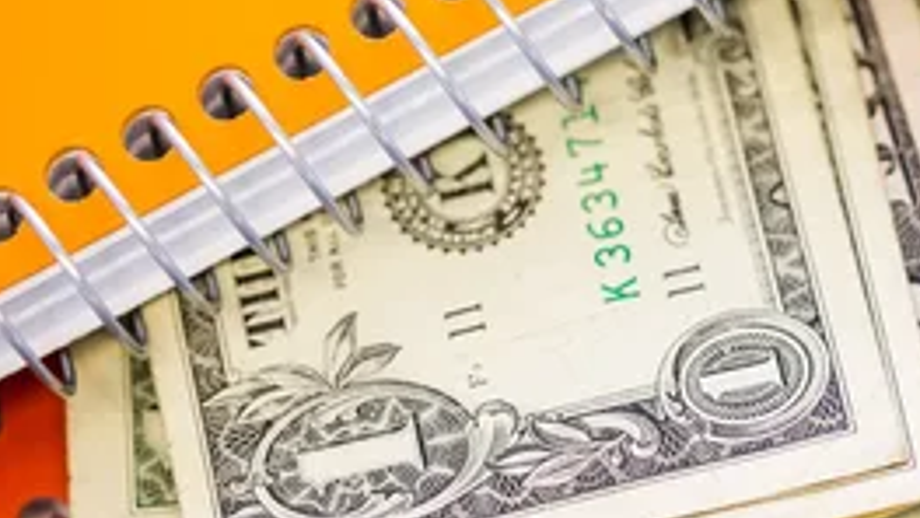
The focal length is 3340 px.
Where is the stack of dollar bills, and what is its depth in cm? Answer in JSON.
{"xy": [690, 348], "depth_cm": 30.7}
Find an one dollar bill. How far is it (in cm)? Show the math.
Position in the image: (533, 344)
Opposite edges: (183, 491), (841, 211)
Size in the image = sqrt((841 - 183)^2 + (491 - 211)^2) = 715 px
True size ≈ 6.6 cm
Depth = focal length * true size / size in the image = 3340 * 6.6 / 715 = 30.8 cm
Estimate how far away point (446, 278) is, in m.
0.31
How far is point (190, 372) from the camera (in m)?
0.31
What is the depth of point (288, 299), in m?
0.31
